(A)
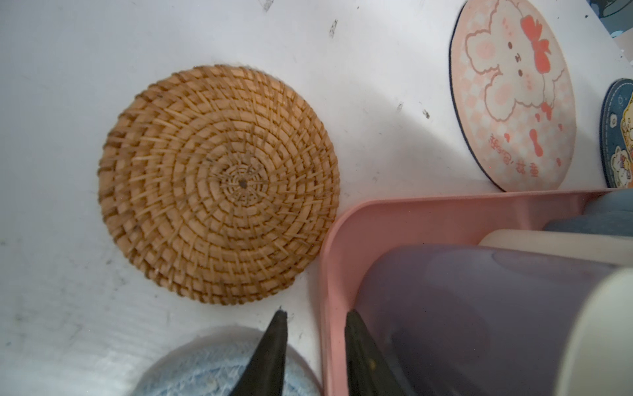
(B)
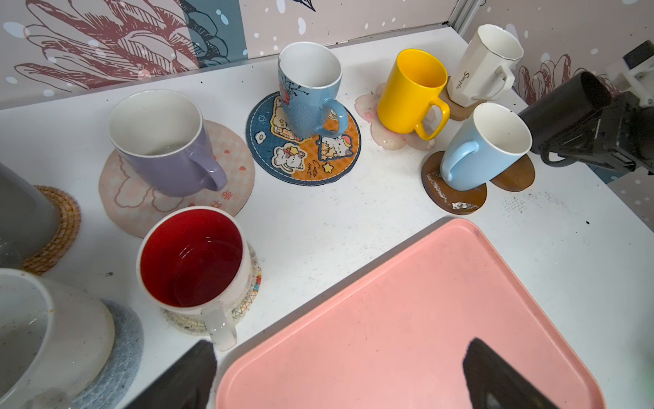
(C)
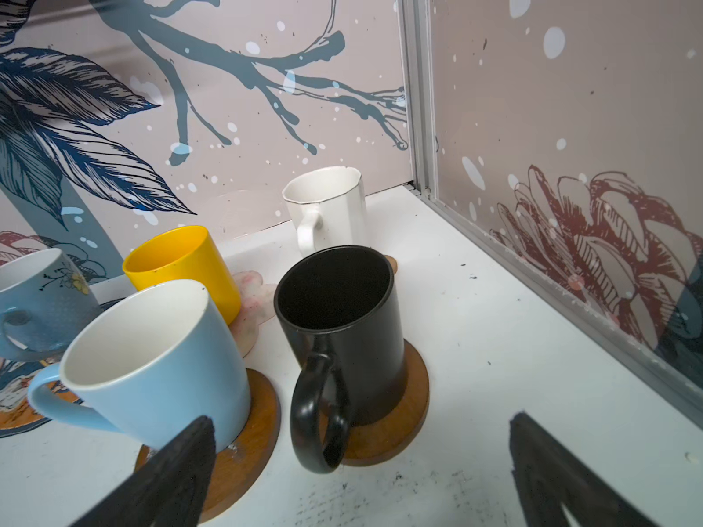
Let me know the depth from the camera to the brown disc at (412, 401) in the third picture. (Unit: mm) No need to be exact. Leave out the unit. 224
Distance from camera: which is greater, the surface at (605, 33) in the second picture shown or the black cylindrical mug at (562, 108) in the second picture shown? surface at (605, 33) in the second picture shown
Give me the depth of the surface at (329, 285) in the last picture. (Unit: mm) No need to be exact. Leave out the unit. 239
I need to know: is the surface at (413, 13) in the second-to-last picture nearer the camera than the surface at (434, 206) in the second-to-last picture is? Nope.
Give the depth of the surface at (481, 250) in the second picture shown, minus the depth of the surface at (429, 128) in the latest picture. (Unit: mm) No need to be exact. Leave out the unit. -156
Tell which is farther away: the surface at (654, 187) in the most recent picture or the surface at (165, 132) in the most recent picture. surface at (165, 132) in the most recent picture
